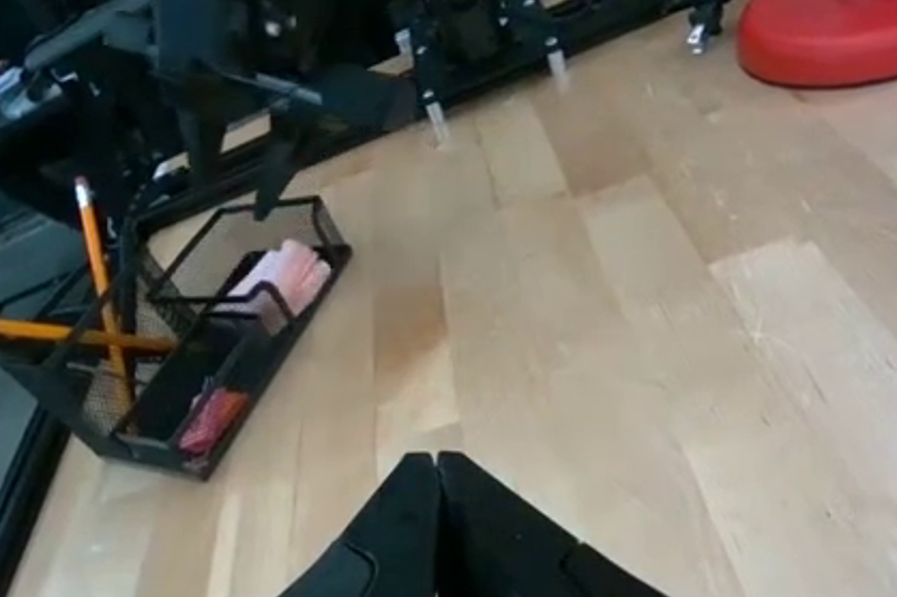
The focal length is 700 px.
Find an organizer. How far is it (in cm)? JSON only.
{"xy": [234, 331], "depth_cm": 44.8}
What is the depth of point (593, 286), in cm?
38.1
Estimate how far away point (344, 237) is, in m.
0.533
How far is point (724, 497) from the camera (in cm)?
27.0
